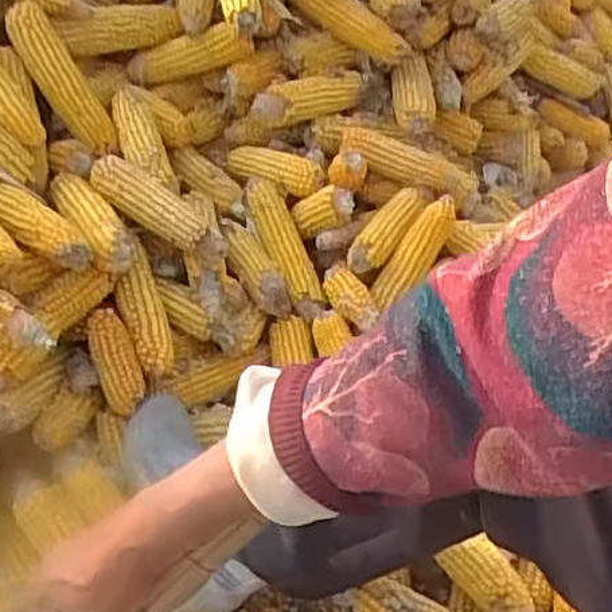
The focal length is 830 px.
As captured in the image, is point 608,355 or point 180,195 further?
point 180,195

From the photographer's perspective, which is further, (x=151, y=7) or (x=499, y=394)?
(x=151, y=7)

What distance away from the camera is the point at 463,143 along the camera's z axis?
1096 millimetres

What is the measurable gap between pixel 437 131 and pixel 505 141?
133mm

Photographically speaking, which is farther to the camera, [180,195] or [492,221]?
[492,221]

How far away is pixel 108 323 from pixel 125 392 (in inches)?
2.79

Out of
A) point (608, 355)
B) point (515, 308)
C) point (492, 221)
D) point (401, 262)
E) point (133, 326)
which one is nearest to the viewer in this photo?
point (608, 355)

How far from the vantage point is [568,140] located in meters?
1.229

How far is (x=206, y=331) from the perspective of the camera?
2.901 feet

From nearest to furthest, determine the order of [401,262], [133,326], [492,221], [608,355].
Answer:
[608,355] < [133,326] < [401,262] < [492,221]

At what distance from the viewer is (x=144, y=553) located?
46.0cm

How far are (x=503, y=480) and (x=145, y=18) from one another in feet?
2.434

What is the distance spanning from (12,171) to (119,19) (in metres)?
0.223

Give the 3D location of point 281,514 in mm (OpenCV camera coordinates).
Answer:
(-13, 110, 432)

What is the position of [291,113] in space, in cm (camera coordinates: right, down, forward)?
(-1.7, -22.5, 100.3)

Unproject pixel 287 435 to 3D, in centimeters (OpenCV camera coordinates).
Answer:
(-0.9, 6.5, 41.7)

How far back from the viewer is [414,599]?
2.379ft

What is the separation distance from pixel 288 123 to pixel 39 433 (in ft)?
1.528

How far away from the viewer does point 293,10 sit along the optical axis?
1.008 metres

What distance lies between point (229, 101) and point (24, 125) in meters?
0.256

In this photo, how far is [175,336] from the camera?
0.903 metres

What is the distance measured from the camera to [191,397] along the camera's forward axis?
2.927 feet

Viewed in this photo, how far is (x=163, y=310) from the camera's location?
0.870 metres
